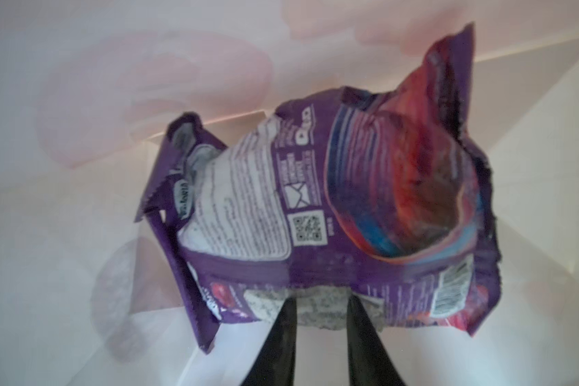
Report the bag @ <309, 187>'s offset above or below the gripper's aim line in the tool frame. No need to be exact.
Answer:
0.05 metres up
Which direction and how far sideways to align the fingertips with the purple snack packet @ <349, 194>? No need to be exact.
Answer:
0.01 metres right
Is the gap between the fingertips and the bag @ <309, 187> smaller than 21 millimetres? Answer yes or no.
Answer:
no
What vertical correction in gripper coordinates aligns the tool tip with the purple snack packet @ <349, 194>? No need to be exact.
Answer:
0.04 metres up
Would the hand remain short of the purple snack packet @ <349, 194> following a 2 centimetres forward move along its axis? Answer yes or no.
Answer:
no
